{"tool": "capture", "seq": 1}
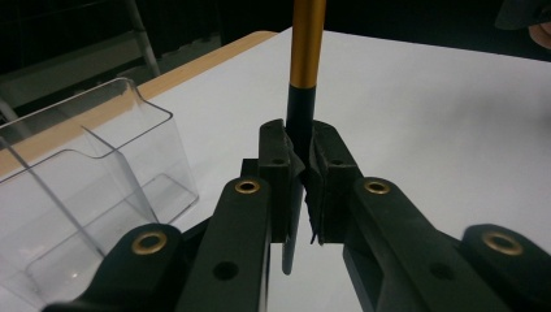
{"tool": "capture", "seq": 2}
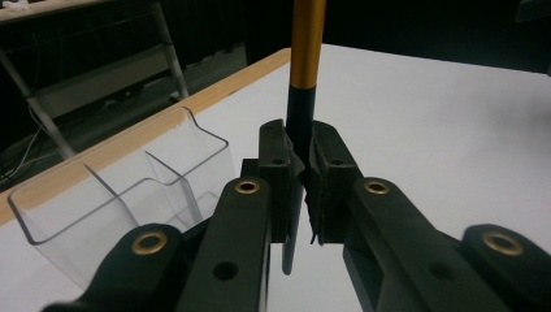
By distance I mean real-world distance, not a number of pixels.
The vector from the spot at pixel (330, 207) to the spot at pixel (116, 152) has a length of 18.7 cm.
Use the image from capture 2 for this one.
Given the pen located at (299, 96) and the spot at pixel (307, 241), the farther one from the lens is the spot at pixel (307, 241).
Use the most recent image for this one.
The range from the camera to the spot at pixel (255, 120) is 40.7 cm.
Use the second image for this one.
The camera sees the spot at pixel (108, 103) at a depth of 195.7 cm.
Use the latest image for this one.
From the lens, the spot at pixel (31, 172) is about 146.2 cm away.
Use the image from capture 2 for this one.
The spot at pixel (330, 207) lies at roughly 8.5 cm from the camera.
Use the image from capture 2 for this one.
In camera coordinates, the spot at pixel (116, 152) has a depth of 21.1 cm.
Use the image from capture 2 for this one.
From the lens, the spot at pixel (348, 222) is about 8.6 cm away.
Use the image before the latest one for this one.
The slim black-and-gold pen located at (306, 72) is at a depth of 8.9 cm.
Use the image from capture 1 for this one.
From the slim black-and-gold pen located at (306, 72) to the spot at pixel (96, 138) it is 16.4 cm.
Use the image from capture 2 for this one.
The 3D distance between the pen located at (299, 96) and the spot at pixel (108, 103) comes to 222.8 cm.
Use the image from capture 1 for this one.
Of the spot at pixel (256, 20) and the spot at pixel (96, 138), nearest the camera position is the spot at pixel (96, 138).
